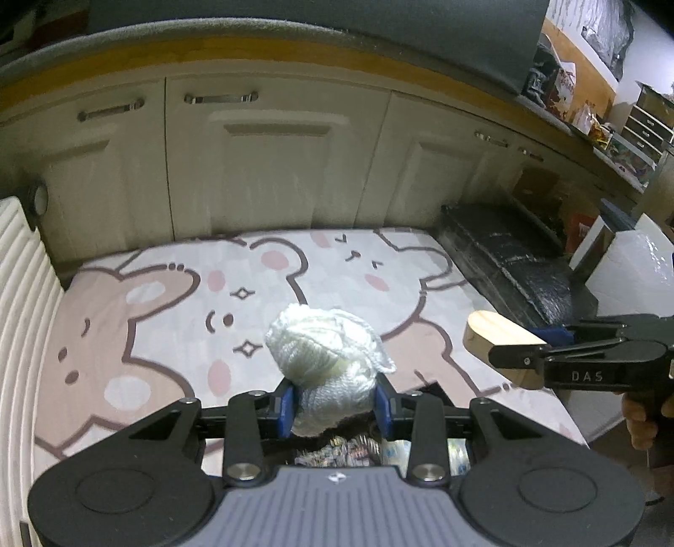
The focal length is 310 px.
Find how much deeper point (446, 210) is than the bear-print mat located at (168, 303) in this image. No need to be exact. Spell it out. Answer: Twenty-three centimetres
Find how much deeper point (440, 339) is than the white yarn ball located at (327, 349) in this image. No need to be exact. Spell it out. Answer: Thirty centimetres
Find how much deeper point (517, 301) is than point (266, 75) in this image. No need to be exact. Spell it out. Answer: Ten centimetres
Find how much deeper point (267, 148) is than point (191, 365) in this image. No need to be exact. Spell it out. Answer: Thirteen centimetres
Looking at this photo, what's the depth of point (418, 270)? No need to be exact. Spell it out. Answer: Fifty-two centimetres
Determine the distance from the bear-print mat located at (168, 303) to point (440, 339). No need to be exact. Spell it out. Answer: Thirty-eight centimetres
